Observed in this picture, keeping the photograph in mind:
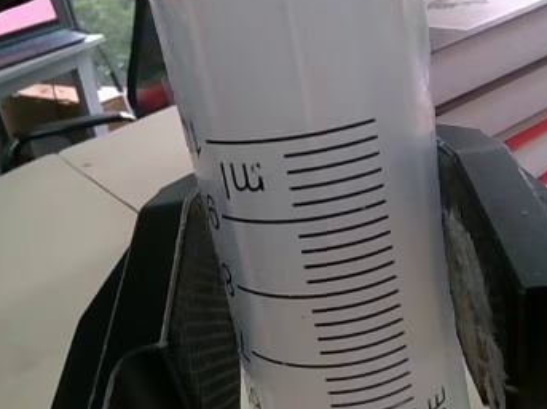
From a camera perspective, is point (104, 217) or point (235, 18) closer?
point (235, 18)

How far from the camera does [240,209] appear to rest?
3.23 inches

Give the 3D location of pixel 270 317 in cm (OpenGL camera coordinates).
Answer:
(0.0, -1.5, -8.7)

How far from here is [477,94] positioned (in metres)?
0.364

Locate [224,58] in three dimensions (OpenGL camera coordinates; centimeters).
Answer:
(-0.6, 1.8, -7.5)

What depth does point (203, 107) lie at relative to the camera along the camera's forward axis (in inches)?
3.16

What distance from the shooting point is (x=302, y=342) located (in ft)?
0.288

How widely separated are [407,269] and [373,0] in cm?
3.5

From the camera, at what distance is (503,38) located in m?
0.360

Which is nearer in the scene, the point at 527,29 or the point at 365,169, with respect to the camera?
the point at 365,169

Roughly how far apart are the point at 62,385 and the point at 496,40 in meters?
0.348

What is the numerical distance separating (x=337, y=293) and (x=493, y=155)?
0.027 metres

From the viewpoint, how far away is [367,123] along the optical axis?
76 mm

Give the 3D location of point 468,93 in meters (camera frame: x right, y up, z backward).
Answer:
(0.112, 0.064, -0.361)

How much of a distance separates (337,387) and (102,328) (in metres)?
0.037

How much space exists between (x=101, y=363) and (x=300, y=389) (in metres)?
0.036

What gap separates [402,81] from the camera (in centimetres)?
7.8

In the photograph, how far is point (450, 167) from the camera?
8.4 centimetres

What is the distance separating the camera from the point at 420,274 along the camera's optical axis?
86mm

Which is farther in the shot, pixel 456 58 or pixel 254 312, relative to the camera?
pixel 456 58
